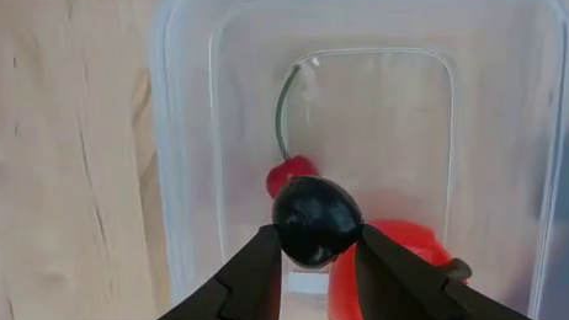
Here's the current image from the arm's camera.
What's the camera's distance to the tupperware at <389, 134>? I need it in millimeters.
182
From this vantage point, how far off is the small dark ball at <315, 220>? I need it in millimeters.
105
Distance of the spot at <563, 117> from the lens? I need it in millimeters.
169
Does the spot at <175, 243> sit beyond the 280 mm mark from the camera? Write 1 for yes and 0 for no.
0
